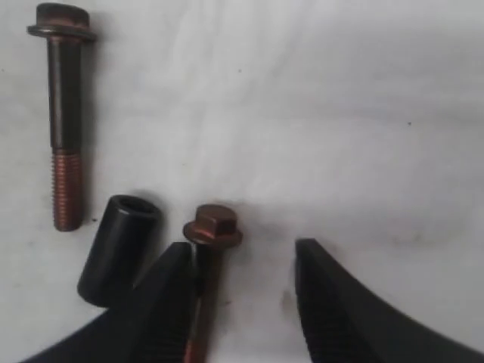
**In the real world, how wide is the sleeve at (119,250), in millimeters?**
Best guess: 17 mm.

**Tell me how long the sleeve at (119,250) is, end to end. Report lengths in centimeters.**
close to 3.7 cm

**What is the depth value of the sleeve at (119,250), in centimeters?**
The depth is 12.1 cm.

